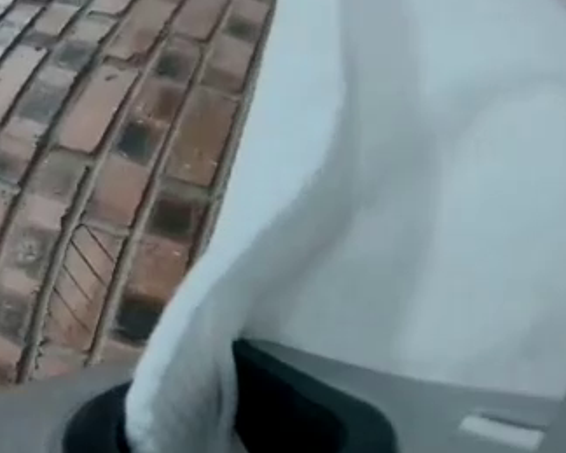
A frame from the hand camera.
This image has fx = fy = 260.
Q: Which is further off, pixel x=16, y=102 or pixel x=88, y=35? Reply in plain English.
A: Between pixel x=16, y=102 and pixel x=88, y=35, the object deeper in the scene is pixel x=88, y=35.
Q: How far into the scene is pixel x=158, y=249, counting from the camera? Roughly is fine. Reply in plain English.
A: Seen from the camera, pixel x=158, y=249 lies at a depth of 22 centimetres.
Q: Find the depth of pixel x=105, y=336. Roughly is fine. Reply in plain English.
A: The estimated depth of pixel x=105, y=336 from the camera is 19 centimetres.
Q: What's the range from the camera to pixel x=27, y=291? Roughly is fine. Reply in plain English.
A: Measured from the camera, pixel x=27, y=291 is 16 centimetres away.
Q: What is the distance between the camera and pixel x=145, y=79? Roughly is fine. Reply in plain English.
A: As far as I can tell, pixel x=145, y=79 is 23 centimetres from the camera.
